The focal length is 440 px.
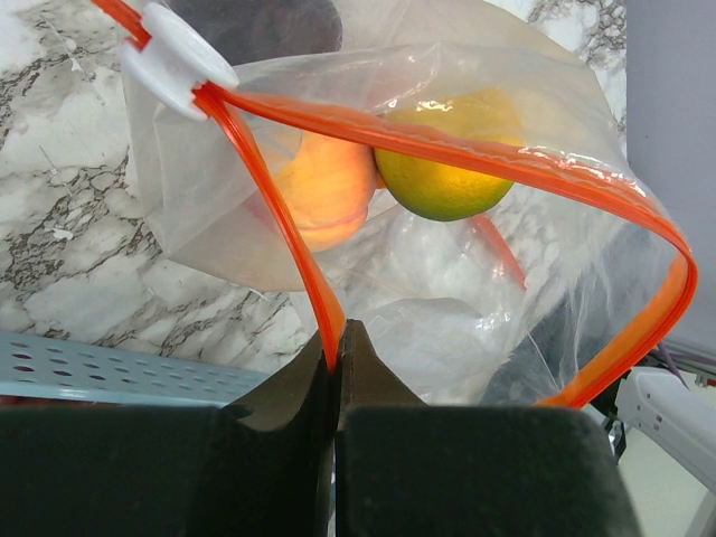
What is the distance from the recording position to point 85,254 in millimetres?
241

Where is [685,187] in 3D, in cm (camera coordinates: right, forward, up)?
(48.5, 65.1, 13.1)

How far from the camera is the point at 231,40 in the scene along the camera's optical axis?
257 millimetres

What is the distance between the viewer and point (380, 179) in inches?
9.42

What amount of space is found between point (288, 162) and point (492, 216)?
1.083 feet

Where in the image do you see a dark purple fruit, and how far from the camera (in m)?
[263,22], 0.266 m

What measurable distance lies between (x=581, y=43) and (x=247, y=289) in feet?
1.523

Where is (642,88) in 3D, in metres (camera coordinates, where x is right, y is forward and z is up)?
(0.390, 0.602, 0.258)

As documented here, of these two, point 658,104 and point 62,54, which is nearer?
point 62,54

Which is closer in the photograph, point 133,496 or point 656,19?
point 133,496

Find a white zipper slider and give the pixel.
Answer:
(173,62)

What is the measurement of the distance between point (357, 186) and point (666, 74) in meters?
0.580

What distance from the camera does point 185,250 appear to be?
10.53 inches

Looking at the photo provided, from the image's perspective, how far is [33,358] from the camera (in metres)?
0.197

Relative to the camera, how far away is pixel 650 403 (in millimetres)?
464

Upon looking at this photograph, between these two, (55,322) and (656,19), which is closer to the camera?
(55,322)

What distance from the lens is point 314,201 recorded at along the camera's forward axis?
217 millimetres

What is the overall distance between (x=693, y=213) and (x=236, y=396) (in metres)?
0.734

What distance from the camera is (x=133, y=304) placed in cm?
26.4
